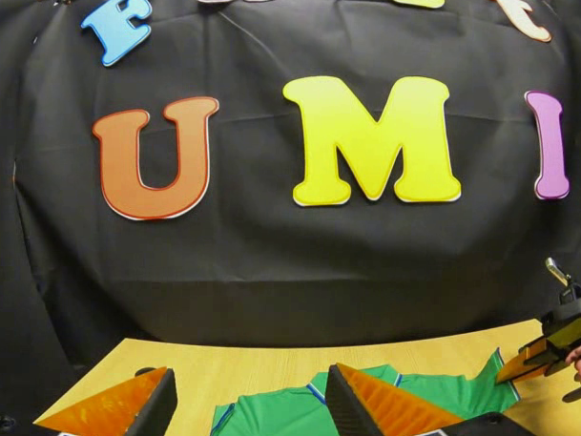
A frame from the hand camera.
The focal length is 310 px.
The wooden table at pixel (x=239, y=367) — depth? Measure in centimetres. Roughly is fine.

Around 51 centimetres.

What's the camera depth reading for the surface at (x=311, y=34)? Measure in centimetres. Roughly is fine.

Around 55 centimetres.

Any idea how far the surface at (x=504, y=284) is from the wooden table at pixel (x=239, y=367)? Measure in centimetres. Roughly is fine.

Around 63 centimetres.

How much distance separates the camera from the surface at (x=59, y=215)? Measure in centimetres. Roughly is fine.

Around 54 centimetres.

